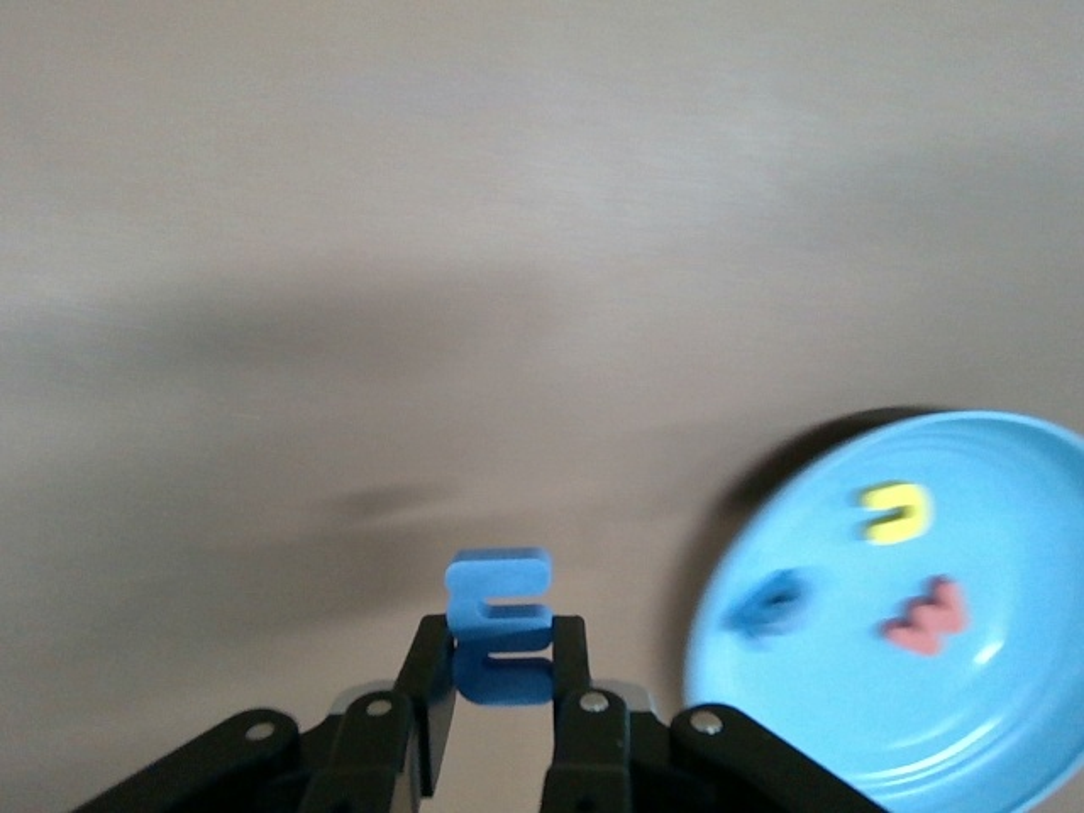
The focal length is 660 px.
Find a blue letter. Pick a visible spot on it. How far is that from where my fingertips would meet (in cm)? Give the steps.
Where the fingertips would meet: at (502, 648), depth ≈ 16.4 cm
Blue letter: at (497, 622), depth ≈ 14.6 cm
Forward = object depth − fingertip depth = 14.6 − 16.4 = -1.8 cm
Right of the fingertips ≈ 0.0 cm
Down from the fingertips ≈ -1.2 cm
Straight-line distance = √(forward² + right² + down²) = √((-1.8)² + 0.0² + (-1.2)²) = 2.2 cm
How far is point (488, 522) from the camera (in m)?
0.249
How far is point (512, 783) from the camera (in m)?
0.276
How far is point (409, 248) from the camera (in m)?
0.223
